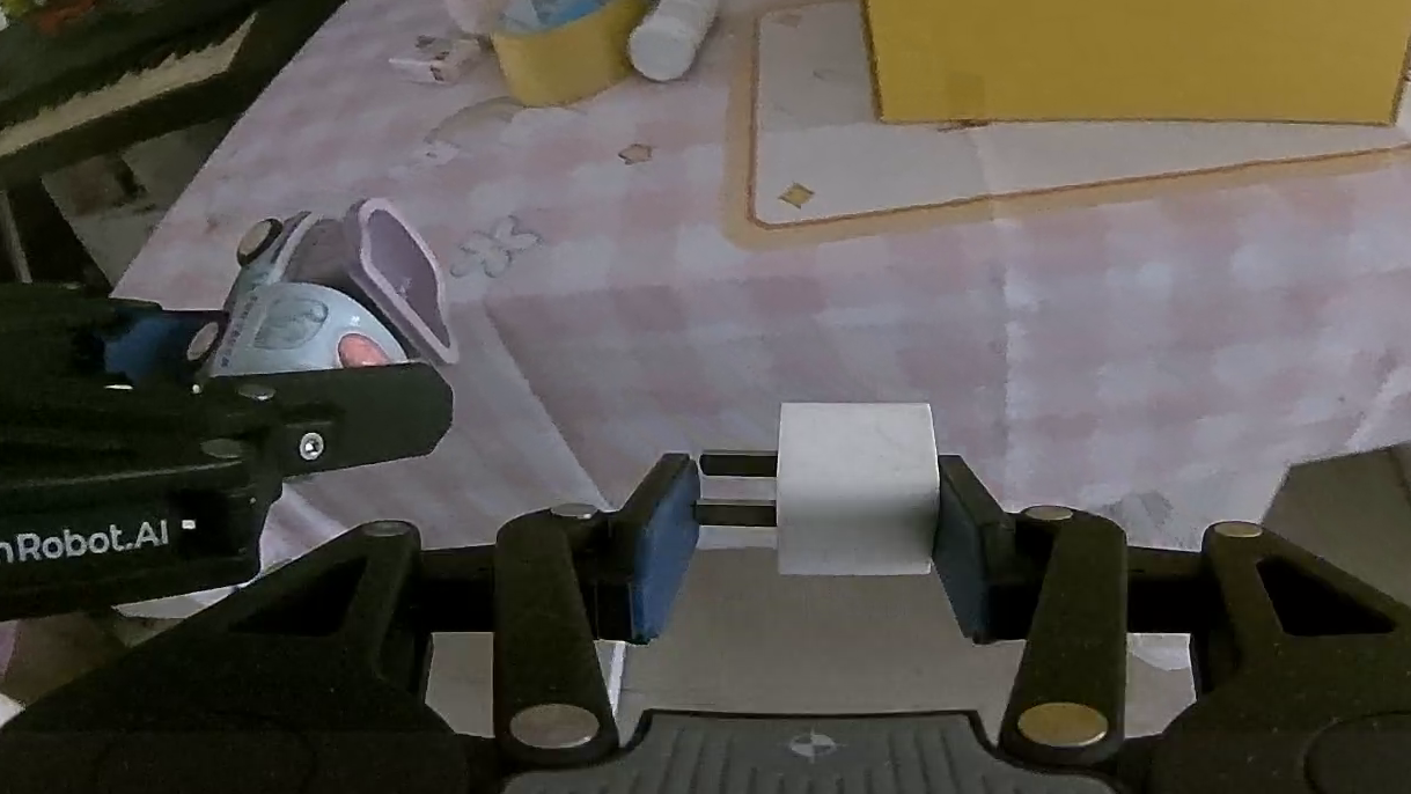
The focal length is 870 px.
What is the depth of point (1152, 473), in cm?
38.8
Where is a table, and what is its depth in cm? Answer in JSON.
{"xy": [1070, 310], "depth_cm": 31.2}
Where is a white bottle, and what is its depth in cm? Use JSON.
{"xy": [676, 21], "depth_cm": 40.8}
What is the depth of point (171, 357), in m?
0.15
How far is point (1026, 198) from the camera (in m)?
0.32
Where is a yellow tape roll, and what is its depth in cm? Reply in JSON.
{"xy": [567, 34], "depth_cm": 40.2}
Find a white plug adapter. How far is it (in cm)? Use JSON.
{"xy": [854, 490], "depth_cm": 13.2}
